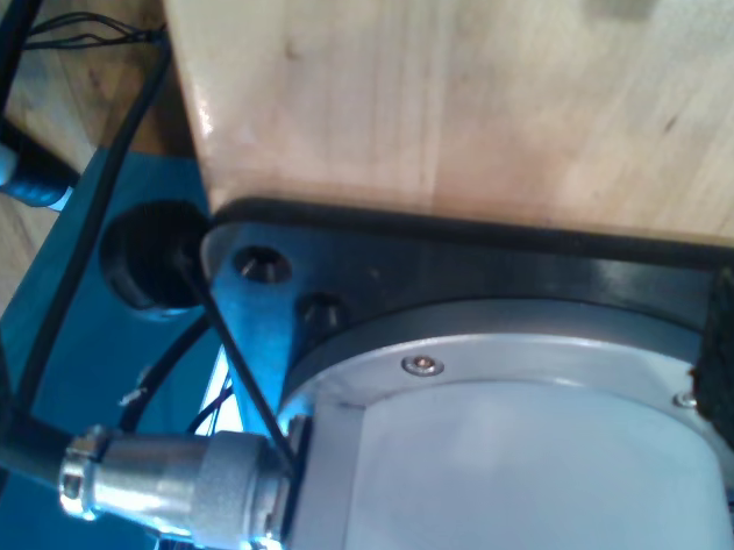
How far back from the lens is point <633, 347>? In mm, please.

130 millimetres

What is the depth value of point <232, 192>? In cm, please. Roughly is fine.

13 centimetres

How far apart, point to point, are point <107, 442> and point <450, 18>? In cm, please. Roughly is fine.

12 centimetres

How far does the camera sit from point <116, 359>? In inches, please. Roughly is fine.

36 inches

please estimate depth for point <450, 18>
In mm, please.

100 millimetres

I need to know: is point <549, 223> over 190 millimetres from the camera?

nope

